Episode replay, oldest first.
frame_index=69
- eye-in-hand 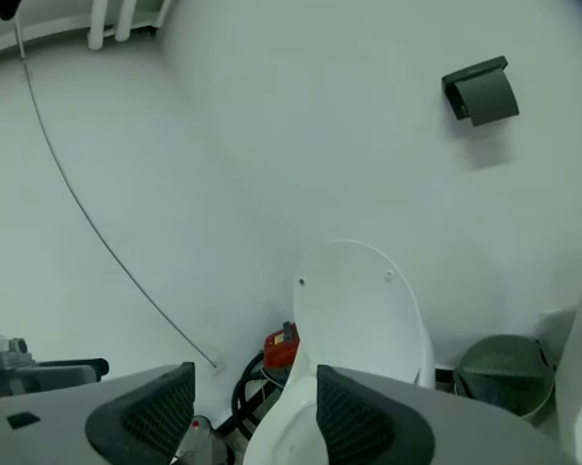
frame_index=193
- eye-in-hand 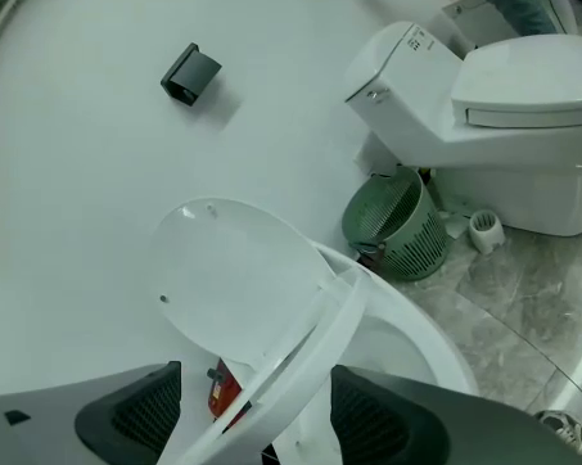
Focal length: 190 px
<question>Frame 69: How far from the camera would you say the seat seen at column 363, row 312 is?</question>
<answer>46.2 cm.</answer>
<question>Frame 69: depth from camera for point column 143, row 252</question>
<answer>69.8 cm.</answer>
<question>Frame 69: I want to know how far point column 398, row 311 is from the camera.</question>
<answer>39.7 cm.</answer>
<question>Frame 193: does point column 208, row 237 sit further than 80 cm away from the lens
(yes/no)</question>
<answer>No.</answer>
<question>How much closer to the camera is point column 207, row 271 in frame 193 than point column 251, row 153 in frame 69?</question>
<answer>56.3 cm.</answer>
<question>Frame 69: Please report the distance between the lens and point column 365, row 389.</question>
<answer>5.8 cm.</answer>
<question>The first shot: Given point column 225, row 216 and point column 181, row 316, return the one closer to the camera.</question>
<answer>Point column 181, row 316.</answer>
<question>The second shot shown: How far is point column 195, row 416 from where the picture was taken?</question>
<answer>53.2 cm.</answer>
